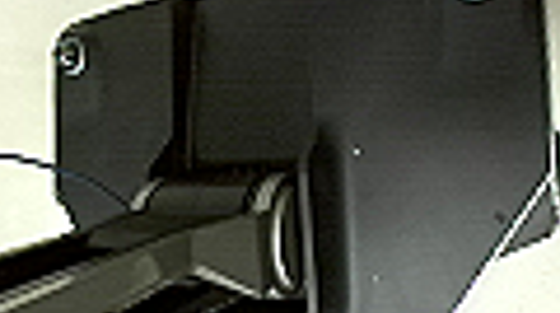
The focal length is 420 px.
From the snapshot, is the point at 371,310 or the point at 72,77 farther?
the point at 72,77

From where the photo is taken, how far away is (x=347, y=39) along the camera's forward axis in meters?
0.436

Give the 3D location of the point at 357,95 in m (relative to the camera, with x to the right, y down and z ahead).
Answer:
(0.079, -0.062, 0.430)

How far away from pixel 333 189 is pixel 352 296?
10.9 centimetres

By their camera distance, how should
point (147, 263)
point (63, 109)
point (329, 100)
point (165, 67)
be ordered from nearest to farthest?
1. point (147, 263)
2. point (329, 100)
3. point (165, 67)
4. point (63, 109)

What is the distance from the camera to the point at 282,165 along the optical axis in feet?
1.616

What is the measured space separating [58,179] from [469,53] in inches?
22.59

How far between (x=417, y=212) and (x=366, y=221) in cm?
5.1

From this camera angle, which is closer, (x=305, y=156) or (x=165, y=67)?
(x=305, y=156)

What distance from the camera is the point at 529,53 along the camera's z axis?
0.369 meters

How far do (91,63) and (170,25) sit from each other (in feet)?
0.466

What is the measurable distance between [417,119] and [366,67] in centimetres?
7.4

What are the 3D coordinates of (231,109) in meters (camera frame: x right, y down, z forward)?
(-0.062, -0.060, 0.543)

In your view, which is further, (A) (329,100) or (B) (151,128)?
(B) (151,128)

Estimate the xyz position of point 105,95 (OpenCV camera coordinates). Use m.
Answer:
(-0.243, -0.085, 0.600)

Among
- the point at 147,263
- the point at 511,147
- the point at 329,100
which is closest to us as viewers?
the point at 147,263

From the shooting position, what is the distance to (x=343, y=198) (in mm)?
428

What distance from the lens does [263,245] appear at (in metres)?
0.373

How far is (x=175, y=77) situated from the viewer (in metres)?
0.552

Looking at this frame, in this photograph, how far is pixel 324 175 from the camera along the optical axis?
0.428 metres

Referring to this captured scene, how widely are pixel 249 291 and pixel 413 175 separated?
0.190 metres

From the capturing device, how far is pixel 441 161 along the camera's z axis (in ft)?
1.307

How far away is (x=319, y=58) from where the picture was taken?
1.468ft
